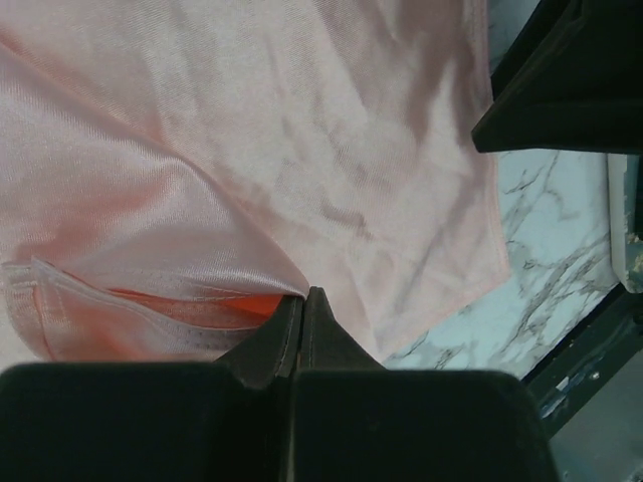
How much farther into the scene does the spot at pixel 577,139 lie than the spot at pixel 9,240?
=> The spot at pixel 577,139 is farther by 0.026m.
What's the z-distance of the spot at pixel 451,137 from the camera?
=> Somewhere near 0.209m.
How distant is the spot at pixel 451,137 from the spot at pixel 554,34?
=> About 0.072m, straight-line.
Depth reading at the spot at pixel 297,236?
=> About 0.191m.
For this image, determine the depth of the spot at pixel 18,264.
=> About 0.140m from the camera.
